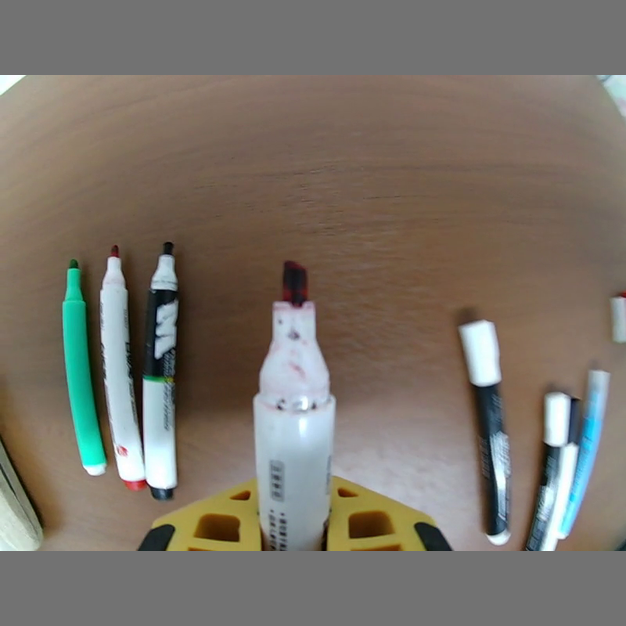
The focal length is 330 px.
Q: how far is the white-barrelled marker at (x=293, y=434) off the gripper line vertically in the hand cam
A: 4 cm up in the tool frame.
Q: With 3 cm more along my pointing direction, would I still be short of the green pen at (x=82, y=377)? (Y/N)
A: Y
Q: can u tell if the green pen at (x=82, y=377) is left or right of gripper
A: Left for the green pen at (x=82, y=377).
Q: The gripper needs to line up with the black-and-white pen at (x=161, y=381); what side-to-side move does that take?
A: About 7 cm to the left, I think.
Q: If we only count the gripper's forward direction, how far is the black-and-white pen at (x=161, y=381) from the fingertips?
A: About 6 cm along the axis.
